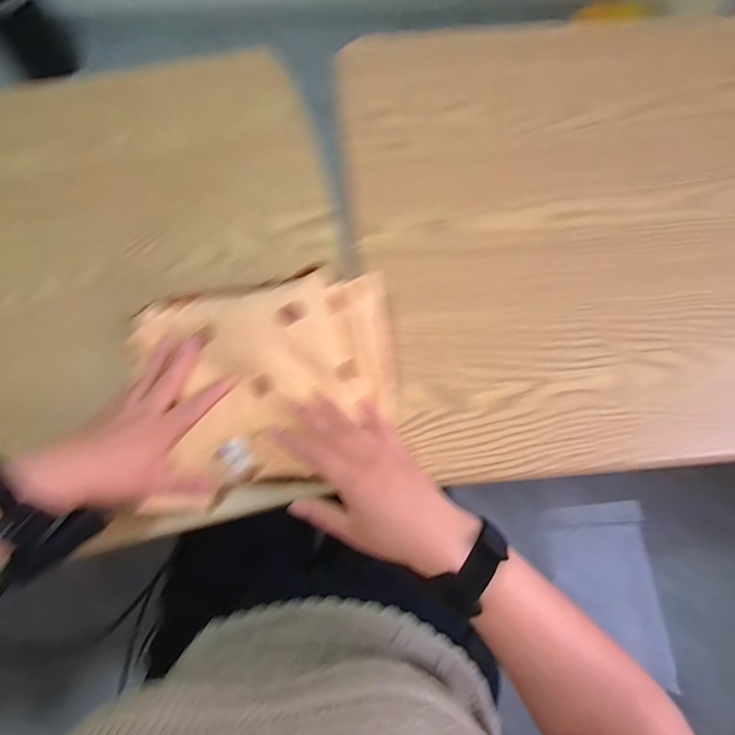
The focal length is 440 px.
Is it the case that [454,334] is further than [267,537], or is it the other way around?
[267,537]

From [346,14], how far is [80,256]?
1556 mm

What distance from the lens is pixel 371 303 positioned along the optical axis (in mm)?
410

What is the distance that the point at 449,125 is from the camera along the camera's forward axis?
1.751 feet

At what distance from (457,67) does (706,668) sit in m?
1.45

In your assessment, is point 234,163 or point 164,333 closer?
point 164,333

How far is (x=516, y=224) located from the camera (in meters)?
0.49

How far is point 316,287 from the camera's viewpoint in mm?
397

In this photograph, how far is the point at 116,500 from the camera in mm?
345

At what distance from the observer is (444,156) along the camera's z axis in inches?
20.47

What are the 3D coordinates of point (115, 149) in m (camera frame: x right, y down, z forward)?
(-0.305, -0.264, 0.533)

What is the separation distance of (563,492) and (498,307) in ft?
2.59

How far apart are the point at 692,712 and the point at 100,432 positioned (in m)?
1.47

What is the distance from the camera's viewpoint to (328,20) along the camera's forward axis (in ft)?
5.05

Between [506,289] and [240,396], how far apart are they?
0.29m

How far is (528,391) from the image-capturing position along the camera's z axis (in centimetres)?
41.8

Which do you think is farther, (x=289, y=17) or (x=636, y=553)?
(x=289, y=17)

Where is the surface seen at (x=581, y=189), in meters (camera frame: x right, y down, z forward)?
(0.253, -0.210, 0.518)

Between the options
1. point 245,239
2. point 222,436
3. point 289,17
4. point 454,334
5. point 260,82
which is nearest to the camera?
point 222,436

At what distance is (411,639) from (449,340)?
0.31 metres

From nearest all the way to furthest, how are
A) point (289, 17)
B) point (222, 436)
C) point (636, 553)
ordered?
point (222, 436) < point (636, 553) < point (289, 17)

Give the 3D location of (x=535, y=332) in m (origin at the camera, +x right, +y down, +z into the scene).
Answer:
(0.168, -0.035, 0.442)

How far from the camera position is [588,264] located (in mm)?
466
